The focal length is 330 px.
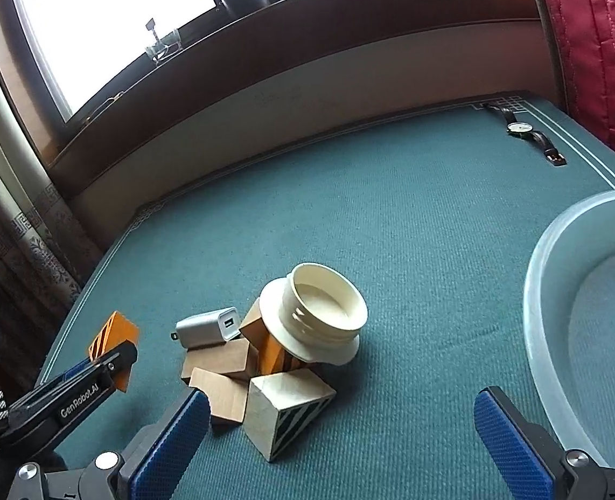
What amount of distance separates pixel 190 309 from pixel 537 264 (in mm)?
286

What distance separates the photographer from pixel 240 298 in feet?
0.916

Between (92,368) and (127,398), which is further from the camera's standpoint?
(127,398)

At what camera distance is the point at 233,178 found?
1.703ft

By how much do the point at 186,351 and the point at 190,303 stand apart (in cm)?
6.1

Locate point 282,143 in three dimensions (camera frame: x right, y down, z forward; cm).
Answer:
(-4.5, -18.1, 54.4)

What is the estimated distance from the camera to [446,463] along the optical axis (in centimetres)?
12.2

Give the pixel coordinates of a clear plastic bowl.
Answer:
(558,249)

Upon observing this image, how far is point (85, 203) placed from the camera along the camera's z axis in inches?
26.29

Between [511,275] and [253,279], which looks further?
[253,279]

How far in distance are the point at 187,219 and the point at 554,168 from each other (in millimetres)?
472

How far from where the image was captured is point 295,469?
0.150 m

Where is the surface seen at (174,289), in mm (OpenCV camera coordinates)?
(-147, 40, 342)

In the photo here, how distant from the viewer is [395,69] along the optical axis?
441 mm

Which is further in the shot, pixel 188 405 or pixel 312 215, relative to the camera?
pixel 312 215

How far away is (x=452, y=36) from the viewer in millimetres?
391

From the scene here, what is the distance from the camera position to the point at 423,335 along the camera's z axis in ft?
0.598

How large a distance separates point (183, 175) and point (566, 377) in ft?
2.116

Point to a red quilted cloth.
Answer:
[585, 23]

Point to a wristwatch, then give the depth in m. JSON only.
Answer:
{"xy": [531, 131], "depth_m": 0.296}
